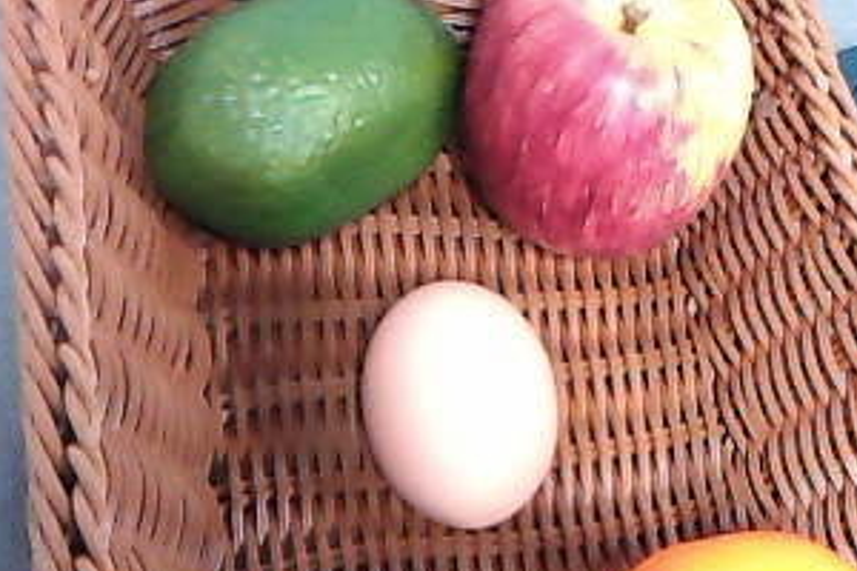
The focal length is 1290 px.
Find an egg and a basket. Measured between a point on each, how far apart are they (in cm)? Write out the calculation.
Egg: pixel (458, 406), depth ≈ 28.0 cm
Basket: pixel (98, 295), depth ≈ 26.0 cm
Difference across the image ≈ 7.3 cm
Depth difference = 28.0 - 26.0 = 2.0 cm
Straight-line distance = sqrt(difference across the image^2 + depth difference^2) = sqrt(7.3^2 + 2.0^2) = 7.6 cm
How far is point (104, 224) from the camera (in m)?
0.27
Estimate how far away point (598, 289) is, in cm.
35.2
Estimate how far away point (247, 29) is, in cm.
28.8
